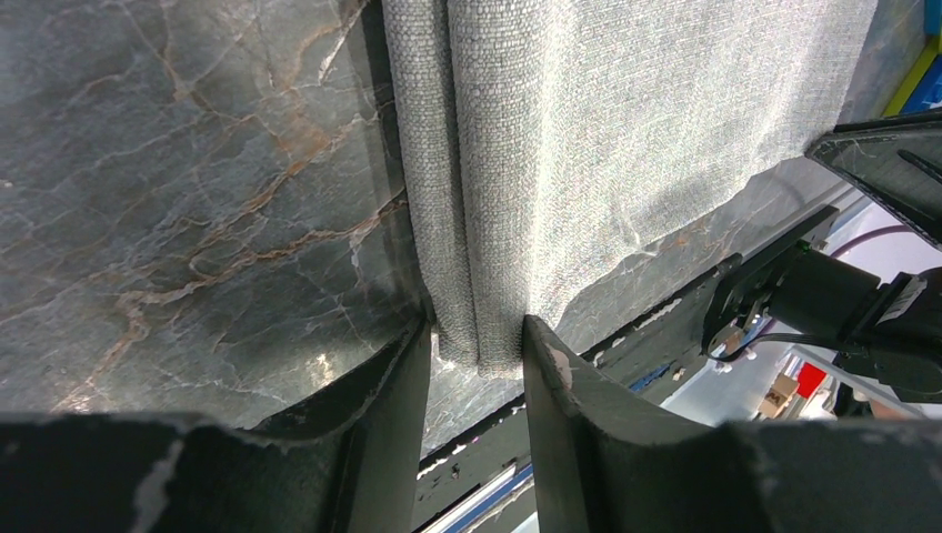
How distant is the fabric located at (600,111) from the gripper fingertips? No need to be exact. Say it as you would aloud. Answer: eight centimetres
